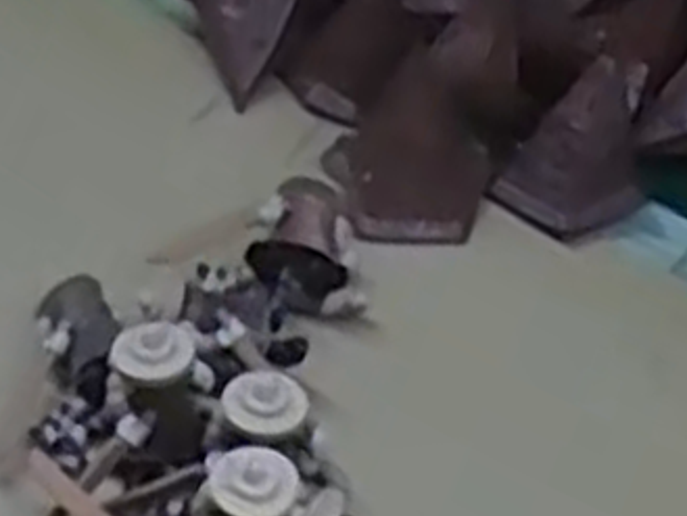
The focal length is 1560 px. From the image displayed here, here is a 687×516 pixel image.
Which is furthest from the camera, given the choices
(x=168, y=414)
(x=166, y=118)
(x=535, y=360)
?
(x=166, y=118)

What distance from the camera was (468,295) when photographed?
2.007 ft

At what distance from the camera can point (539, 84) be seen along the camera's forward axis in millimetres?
652

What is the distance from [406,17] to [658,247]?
0.479ft

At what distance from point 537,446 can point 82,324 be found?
0.554 feet

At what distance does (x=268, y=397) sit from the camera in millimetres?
502

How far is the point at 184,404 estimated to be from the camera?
1.703 feet

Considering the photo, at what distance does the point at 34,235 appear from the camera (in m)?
0.61

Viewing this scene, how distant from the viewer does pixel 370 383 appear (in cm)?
56.4

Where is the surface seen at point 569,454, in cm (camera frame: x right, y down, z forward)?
(8.0, 7.0, 56.7)

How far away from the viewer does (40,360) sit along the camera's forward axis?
546 millimetres

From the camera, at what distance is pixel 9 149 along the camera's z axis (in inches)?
24.93

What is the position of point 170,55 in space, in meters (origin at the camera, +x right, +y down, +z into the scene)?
(-0.077, -0.090, 0.690)

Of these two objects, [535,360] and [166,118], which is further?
[166,118]

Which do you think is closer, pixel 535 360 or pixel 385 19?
pixel 535 360

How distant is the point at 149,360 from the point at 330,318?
98 mm

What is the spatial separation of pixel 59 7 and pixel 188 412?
10.09 inches

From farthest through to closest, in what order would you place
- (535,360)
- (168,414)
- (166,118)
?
(166,118), (535,360), (168,414)

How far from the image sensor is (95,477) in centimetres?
51.9

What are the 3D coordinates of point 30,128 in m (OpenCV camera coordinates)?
(-0.131, -0.054, 0.642)

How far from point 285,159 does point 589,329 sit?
0.477ft

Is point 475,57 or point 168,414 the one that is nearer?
point 168,414

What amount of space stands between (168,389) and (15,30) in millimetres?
237
